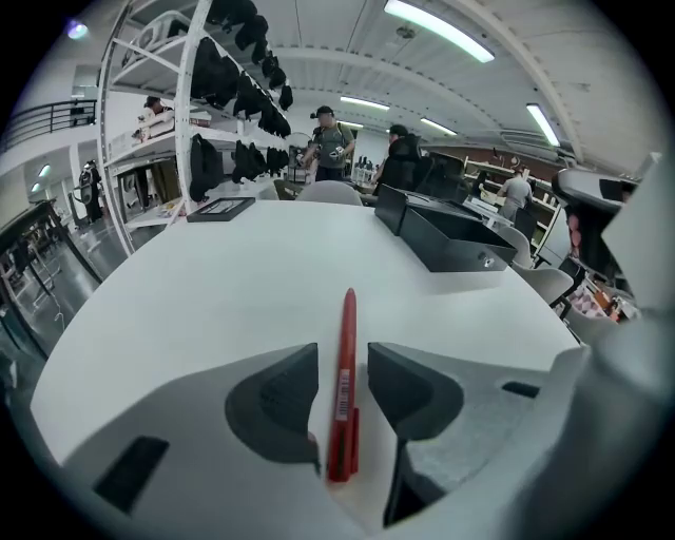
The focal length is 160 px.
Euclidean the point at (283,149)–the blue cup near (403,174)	No blue cup in view
